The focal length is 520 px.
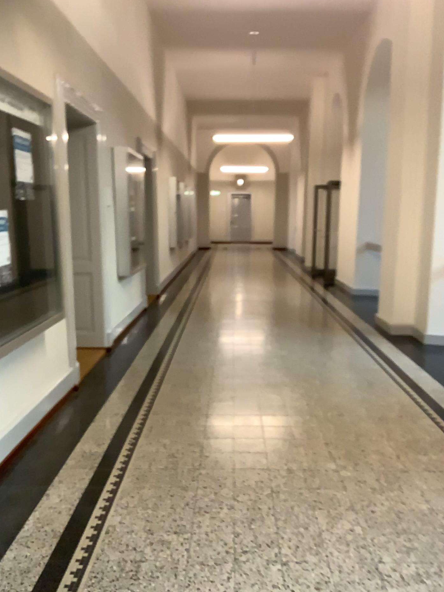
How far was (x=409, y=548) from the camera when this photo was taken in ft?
7.54

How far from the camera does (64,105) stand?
4.21 meters

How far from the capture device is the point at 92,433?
3.44 meters

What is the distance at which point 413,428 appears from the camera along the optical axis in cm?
356

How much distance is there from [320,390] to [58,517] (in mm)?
2404

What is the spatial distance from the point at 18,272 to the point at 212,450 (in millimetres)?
1601

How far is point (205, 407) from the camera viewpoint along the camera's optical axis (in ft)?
12.9

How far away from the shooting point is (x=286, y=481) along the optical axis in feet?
9.37

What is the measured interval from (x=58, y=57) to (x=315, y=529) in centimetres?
377

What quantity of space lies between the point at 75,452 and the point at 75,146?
2931mm

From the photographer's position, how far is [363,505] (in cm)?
263

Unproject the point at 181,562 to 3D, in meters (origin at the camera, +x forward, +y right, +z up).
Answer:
(2.21, -0.17, -1.14)

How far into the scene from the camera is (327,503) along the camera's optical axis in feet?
8.68

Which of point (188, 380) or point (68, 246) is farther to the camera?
point (188, 380)

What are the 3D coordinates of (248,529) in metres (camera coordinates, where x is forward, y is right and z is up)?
(2.43, 0.12, -1.10)

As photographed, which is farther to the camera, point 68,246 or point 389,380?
point 389,380

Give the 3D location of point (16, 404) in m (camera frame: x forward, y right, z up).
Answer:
(3.21, -1.27, -0.67)

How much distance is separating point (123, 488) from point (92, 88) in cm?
368

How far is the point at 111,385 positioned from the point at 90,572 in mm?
2307

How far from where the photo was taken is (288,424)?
3.62 meters
